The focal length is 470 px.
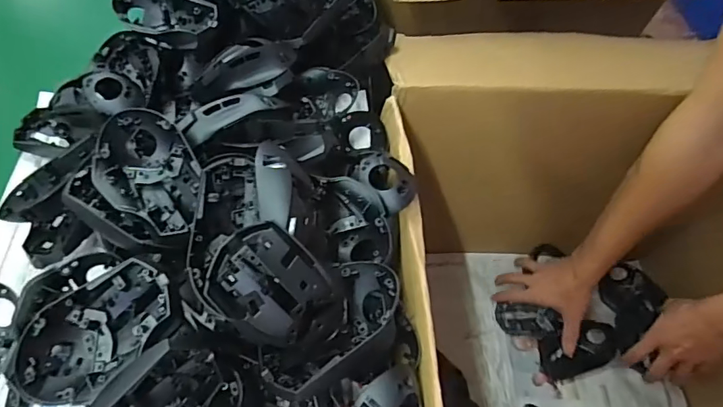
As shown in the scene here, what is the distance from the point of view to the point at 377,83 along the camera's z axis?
0.60 metres

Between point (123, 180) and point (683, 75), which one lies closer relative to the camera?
point (123, 180)

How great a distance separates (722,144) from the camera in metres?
0.52

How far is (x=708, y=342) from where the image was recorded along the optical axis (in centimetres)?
62.9

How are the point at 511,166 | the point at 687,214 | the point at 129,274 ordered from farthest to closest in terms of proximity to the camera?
the point at 687,214 → the point at 511,166 → the point at 129,274

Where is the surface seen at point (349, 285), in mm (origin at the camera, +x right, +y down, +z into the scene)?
(-11, 63, 369)

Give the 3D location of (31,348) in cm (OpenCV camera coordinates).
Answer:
(-23.3, 10.2, 31.1)

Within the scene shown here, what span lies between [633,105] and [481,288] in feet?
1.25

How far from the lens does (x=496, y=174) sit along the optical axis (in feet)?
2.39

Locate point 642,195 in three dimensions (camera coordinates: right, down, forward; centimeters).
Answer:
(31.6, -1.0, 58.2)

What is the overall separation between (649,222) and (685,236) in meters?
0.28

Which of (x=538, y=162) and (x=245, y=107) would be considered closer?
(x=245, y=107)

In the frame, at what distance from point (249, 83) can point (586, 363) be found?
664 millimetres

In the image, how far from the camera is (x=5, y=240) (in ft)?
1.41

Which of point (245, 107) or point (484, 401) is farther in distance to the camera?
point (484, 401)

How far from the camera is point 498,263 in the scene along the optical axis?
85.4cm

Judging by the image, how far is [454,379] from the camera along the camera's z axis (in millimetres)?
718

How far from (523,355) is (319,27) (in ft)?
1.92

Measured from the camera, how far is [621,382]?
77.9 cm

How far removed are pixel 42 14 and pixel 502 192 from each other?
1.17 metres

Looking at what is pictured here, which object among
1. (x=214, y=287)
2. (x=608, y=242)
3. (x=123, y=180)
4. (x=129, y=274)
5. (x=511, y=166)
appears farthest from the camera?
(x=511, y=166)

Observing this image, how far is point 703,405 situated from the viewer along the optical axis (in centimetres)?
81.8

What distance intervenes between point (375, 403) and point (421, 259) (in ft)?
0.41
